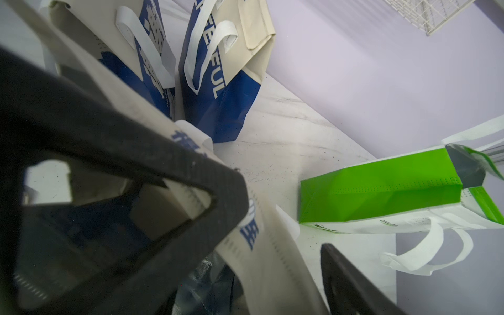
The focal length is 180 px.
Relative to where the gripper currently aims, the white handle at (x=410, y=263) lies 8.4 in right and 5.4 in down.
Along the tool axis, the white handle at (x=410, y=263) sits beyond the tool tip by 3.5 in.
